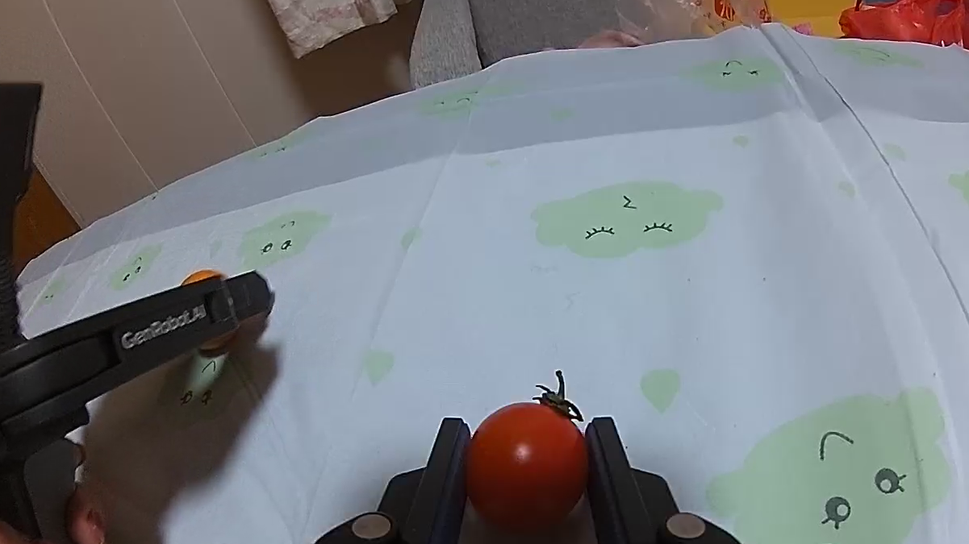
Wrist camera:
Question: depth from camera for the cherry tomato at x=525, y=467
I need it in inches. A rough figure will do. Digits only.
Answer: 4

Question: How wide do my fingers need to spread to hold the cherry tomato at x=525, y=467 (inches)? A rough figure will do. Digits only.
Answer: 1

